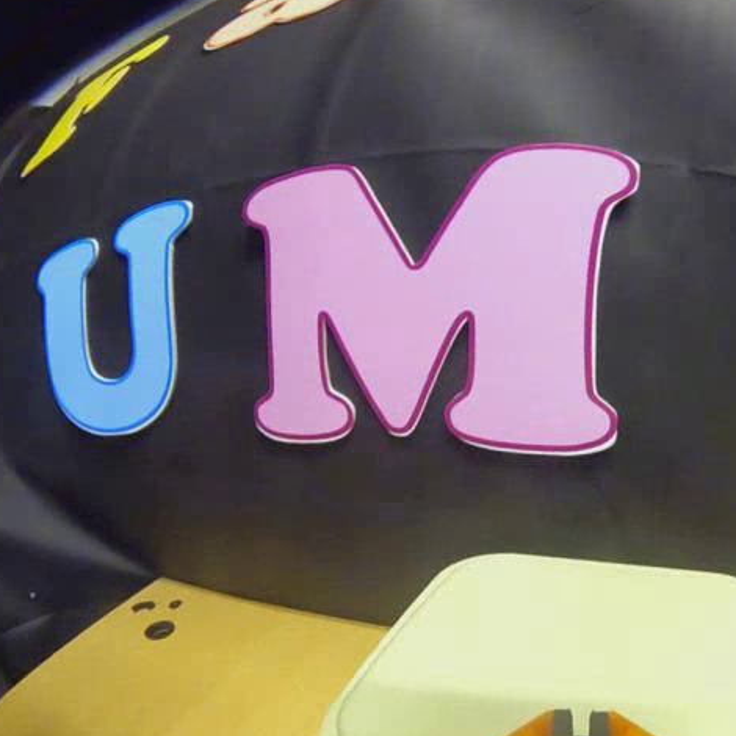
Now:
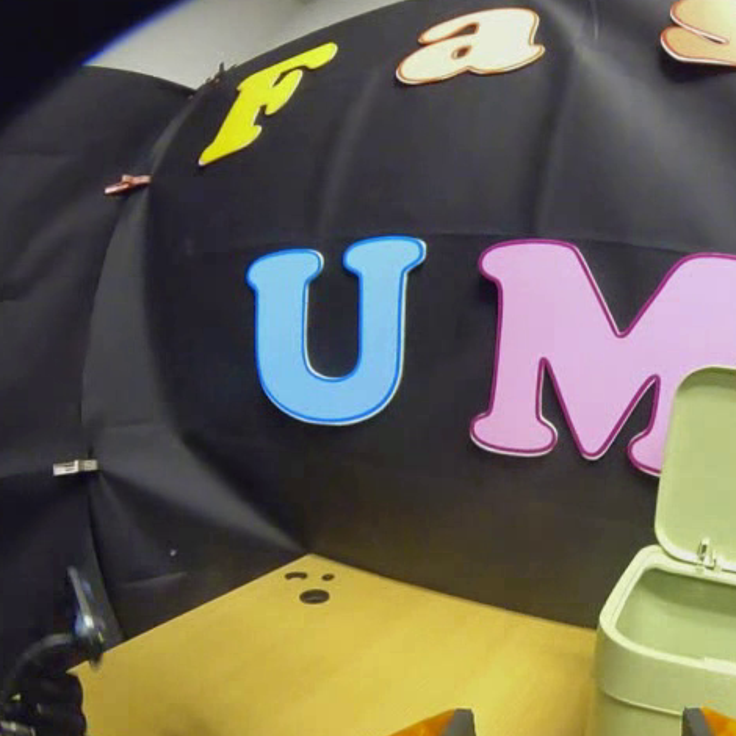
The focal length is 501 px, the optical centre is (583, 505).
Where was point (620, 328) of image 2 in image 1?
[415, 256]
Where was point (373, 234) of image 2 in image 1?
[145, 205]
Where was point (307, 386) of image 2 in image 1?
[94, 392]
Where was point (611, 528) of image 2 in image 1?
[447, 518]
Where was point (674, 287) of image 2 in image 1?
[482, 192]
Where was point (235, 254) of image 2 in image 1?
[33, 260]
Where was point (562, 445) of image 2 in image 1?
[363, 422]
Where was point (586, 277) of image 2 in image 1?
[368, 202]
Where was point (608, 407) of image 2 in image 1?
[411, 365]
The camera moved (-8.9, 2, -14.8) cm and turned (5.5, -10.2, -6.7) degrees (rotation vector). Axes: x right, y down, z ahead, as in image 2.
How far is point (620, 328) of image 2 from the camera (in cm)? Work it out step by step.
Same point in image 1: (415, 256)
Lens distortion: too large to triangulate
Estimated depth ≈ 53.3 cm
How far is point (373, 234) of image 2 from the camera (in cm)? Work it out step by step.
Same point in image 1: (145, 205)
Lens distortion: too large to triangulate
Estimated depth ≈ 53.5 cm
